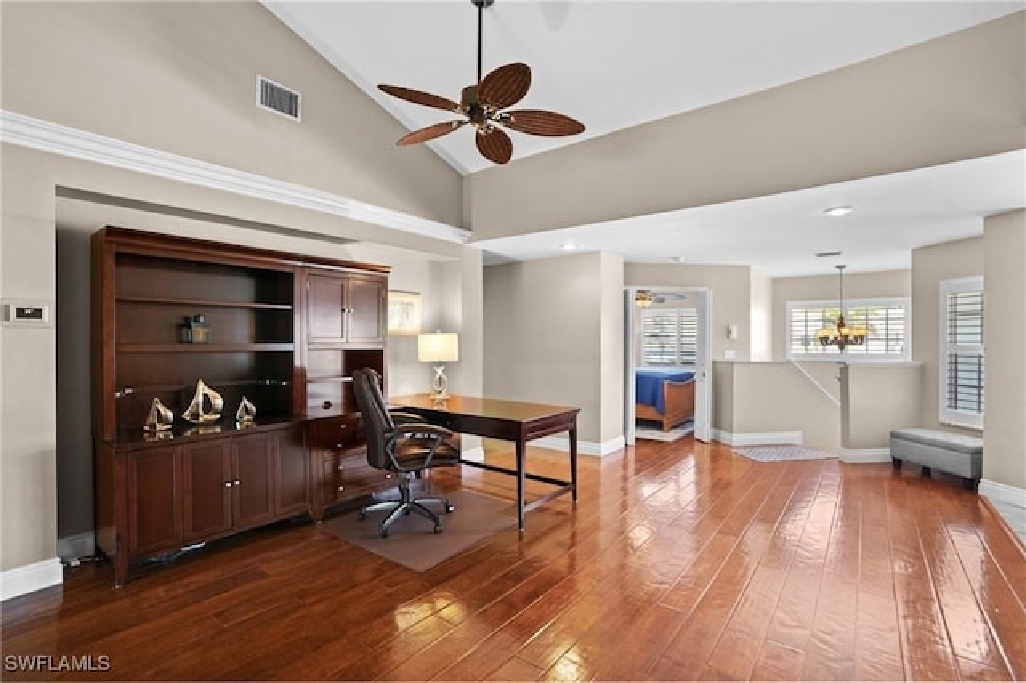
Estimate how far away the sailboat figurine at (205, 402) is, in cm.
344.7
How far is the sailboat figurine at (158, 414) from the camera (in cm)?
317.6
